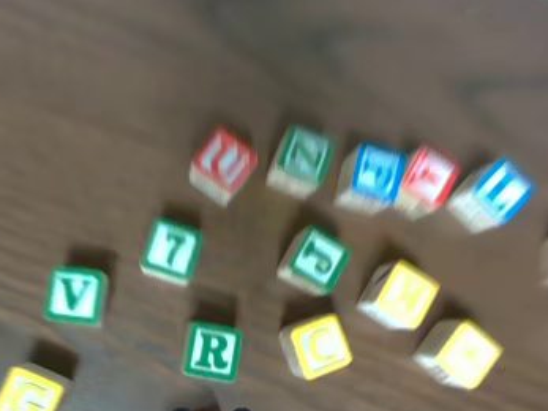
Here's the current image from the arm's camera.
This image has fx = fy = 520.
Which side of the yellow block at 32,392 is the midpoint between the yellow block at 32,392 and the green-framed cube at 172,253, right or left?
Right.

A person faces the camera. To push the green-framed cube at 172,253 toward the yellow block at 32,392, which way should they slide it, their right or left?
Right.

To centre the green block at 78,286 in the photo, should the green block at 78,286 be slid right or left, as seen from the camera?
Right.

